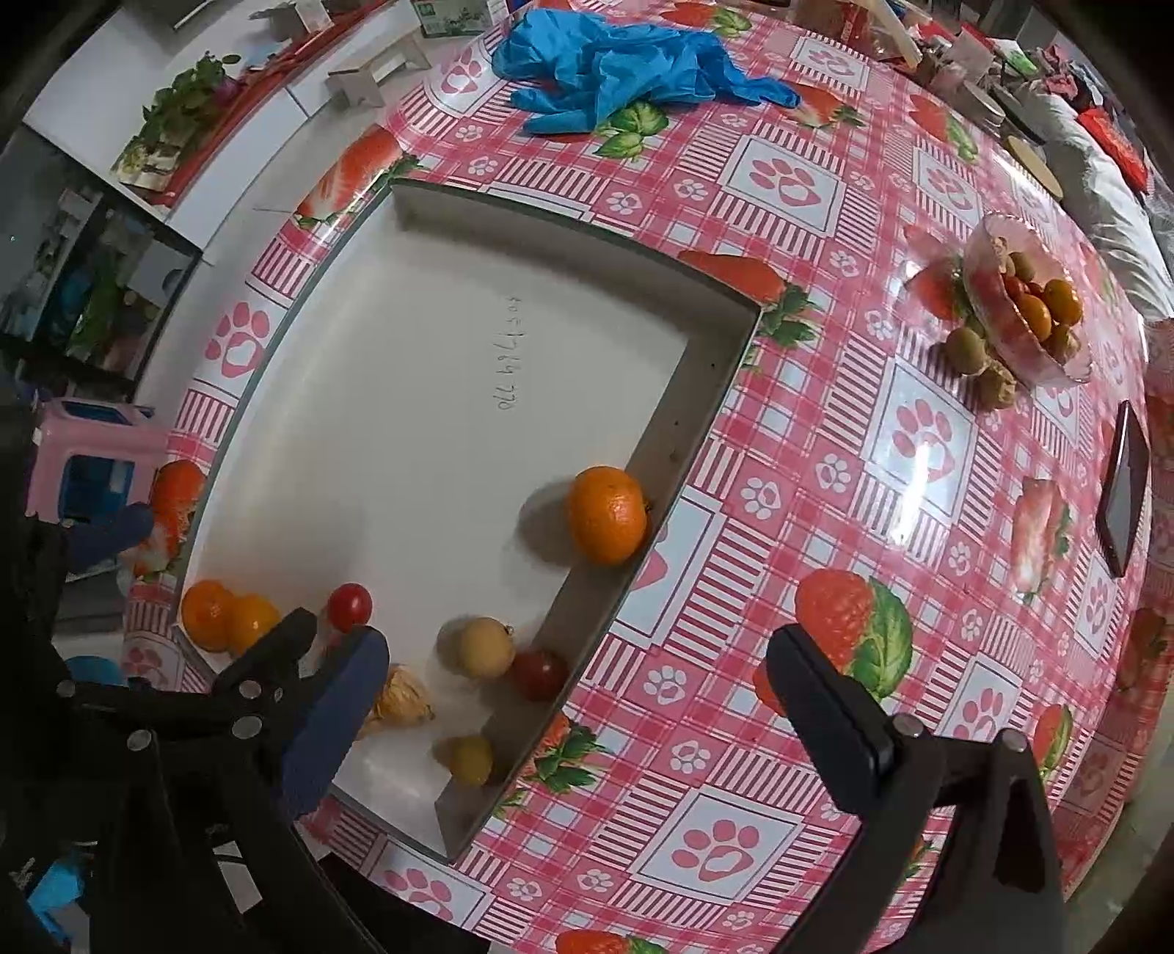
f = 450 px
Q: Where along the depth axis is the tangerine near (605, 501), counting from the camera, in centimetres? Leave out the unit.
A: 16.5
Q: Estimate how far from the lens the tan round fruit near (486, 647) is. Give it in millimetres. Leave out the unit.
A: 174
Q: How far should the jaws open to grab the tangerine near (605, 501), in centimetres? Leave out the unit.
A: 2.9
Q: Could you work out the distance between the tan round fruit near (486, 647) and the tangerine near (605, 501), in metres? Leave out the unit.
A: 0.076
